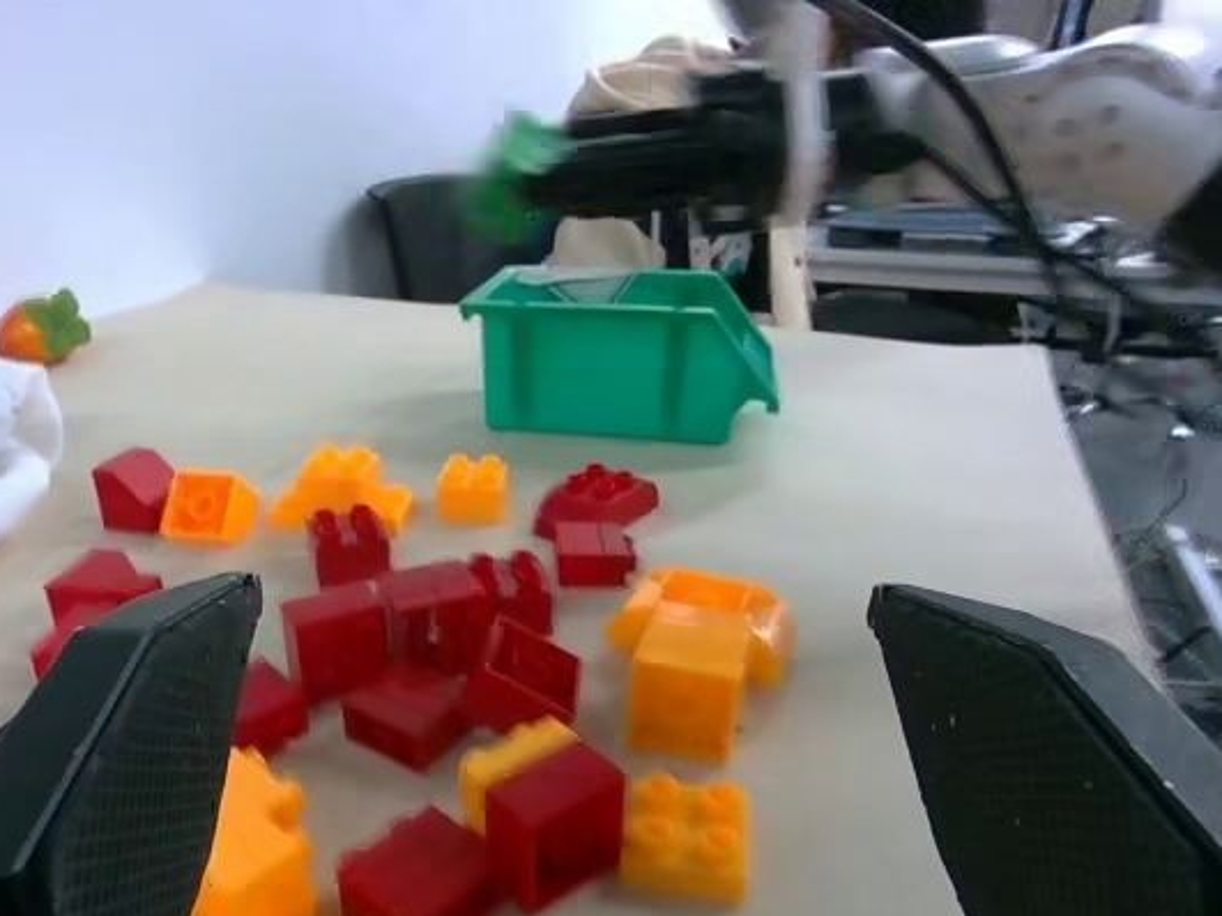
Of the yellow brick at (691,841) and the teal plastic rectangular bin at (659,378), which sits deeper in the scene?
the teal plastic rectangular bin
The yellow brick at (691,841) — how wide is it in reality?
3.3 cm
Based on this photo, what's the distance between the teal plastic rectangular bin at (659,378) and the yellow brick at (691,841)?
34.4 cm
